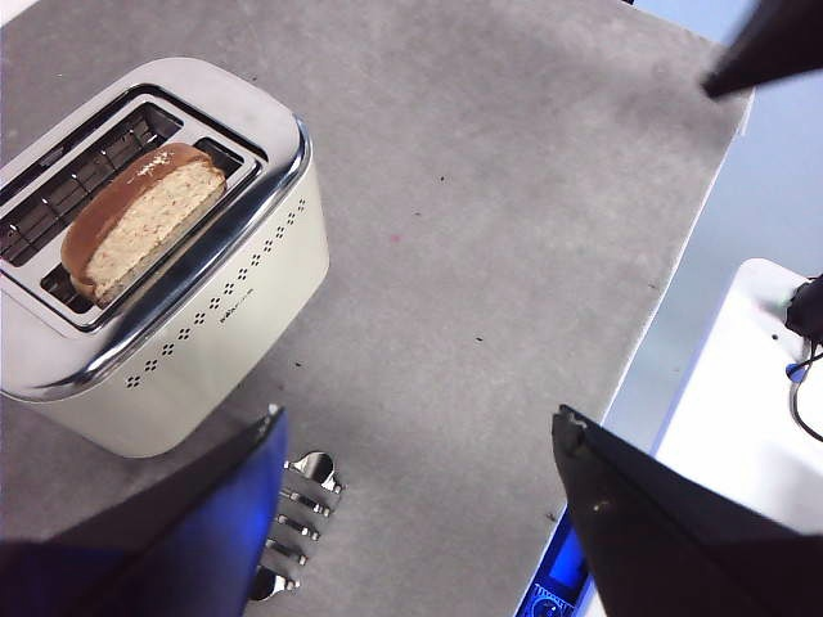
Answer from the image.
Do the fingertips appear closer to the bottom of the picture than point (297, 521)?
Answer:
No.
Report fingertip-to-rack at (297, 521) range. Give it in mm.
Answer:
373 mm.
